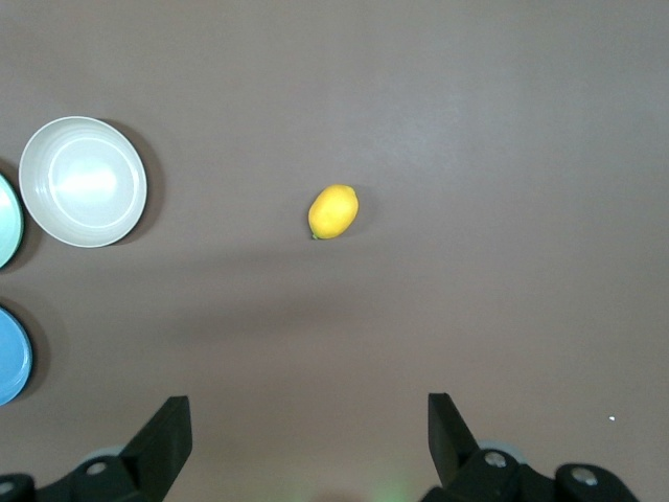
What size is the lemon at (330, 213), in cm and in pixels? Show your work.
True size ≈ 8.5 cm
Edge pixels: (312, 232), (354, 190)
Size in pixels = sqrt((354 - 312)^2 + (232 - 190)^2) = 59 px
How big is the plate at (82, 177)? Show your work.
True size ≈ 19.9 cm
Edge pixels: (82, 117), (82, 246)
Size in pixels = 246 - 117 = 129 px
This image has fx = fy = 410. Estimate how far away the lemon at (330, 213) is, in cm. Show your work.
Distance = focal length * true size / size in pixels = 410 * 8.5 / 59 = 59.1 cm
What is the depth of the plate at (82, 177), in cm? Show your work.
Distance = focal length * true size / size in pixels = 410 * 19.9 / 129 = 63.2 cm
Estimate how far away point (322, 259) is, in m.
0.649
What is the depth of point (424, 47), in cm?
59.2
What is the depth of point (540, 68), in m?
0.590
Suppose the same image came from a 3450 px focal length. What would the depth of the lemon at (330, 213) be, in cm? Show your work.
Distance = focal length * true size / size in pixels = 3450 * 8.5 / 59 = 497.0 cm
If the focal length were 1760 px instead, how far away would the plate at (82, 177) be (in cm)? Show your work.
Distance = focal length * true size / size in pixels = 1760 * 19.9 / 129 = 271.5 cm
